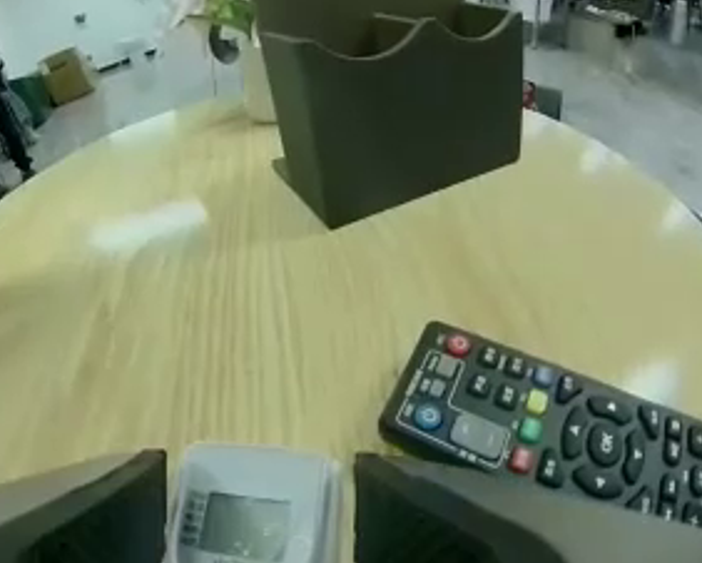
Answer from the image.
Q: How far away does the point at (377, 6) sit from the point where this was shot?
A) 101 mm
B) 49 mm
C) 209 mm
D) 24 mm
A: C
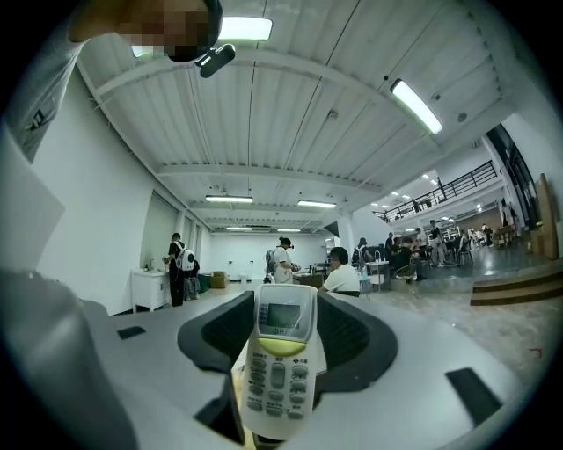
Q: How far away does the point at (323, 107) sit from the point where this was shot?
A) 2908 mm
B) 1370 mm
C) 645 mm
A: B
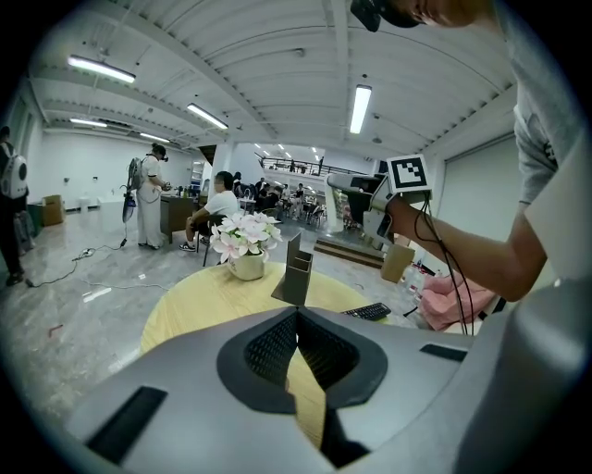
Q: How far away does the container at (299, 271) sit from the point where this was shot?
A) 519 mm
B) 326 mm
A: B
